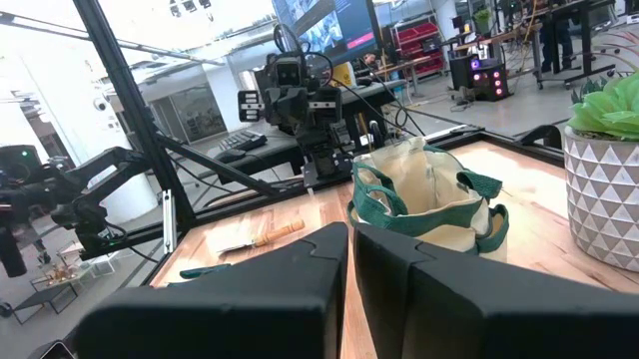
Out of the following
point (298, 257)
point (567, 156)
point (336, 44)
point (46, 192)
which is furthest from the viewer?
point (336, 44)

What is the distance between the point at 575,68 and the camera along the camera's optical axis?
4367mm

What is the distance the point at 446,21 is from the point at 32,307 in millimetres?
5822

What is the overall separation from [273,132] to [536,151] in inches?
37.16

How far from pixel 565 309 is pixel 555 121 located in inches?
157.03

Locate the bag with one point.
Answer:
(424, 199)

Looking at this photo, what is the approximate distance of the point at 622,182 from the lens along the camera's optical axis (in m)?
0.27

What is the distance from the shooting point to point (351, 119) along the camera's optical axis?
113.4 cm

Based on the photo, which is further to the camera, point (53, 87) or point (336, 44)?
point (53, 87)

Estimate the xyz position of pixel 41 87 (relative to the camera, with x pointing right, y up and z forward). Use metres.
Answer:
(-2.910, 0.987, 3.352)

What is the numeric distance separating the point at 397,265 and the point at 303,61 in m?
0.57

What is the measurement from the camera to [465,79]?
4886 mm

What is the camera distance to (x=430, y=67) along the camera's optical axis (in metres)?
5.25

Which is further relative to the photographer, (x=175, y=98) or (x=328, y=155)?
(x=175, y=98)

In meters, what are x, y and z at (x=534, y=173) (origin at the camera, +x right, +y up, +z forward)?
(0.354, 0.014, 0.530)

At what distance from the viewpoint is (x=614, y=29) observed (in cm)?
439.9

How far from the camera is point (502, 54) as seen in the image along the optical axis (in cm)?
473.5

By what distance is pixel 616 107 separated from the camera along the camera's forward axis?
10.81 inches
